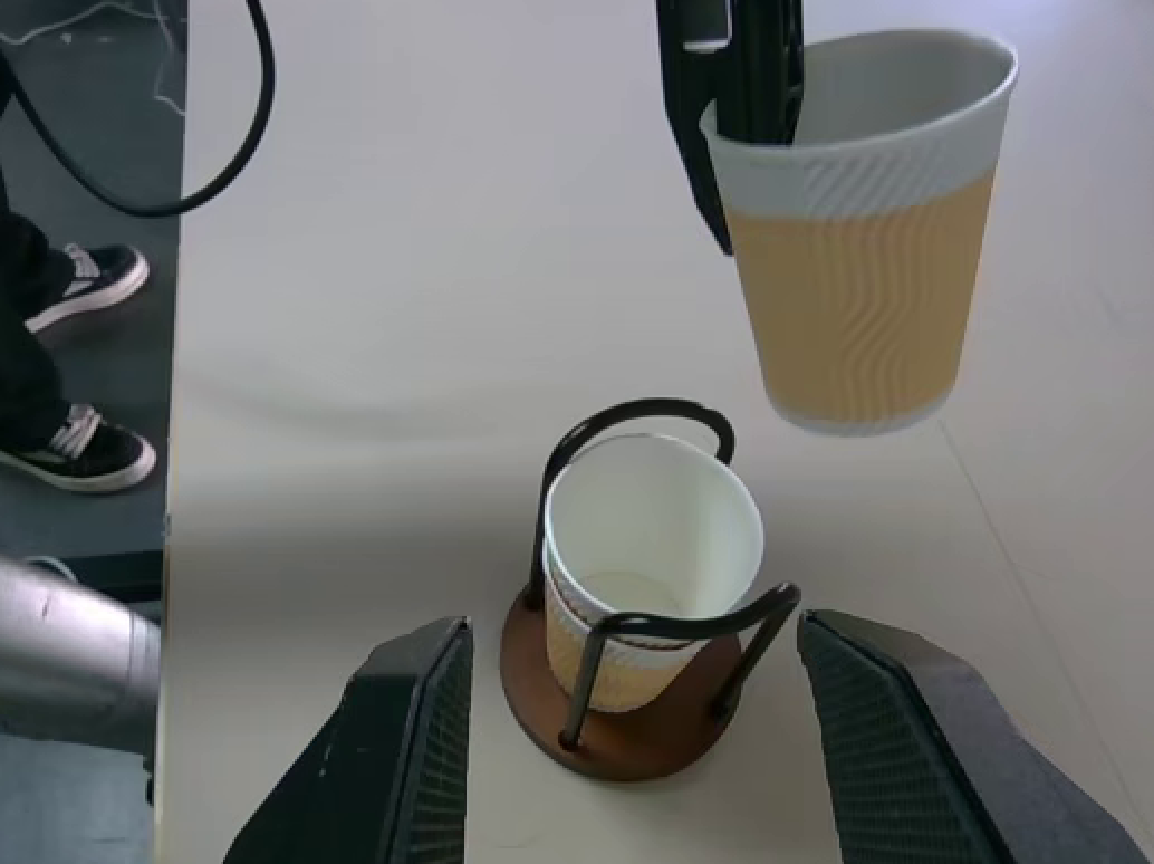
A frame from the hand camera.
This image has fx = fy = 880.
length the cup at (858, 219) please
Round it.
Around 0.11 metres, longest side.

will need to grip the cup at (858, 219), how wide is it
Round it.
Something like 0.07 metres.

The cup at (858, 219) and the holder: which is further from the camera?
The holder is the more distant one.

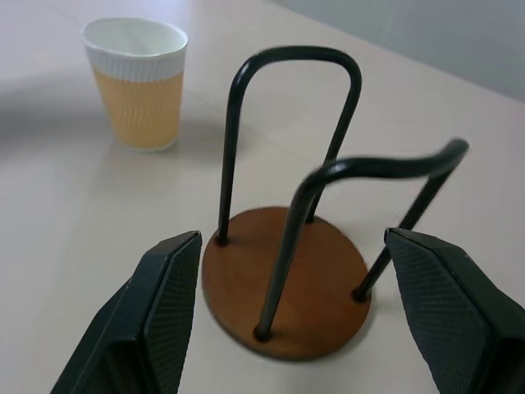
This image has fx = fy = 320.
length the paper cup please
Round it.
Around 0.10 metres, longest side.

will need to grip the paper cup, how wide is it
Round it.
Something like 0.06 metres.

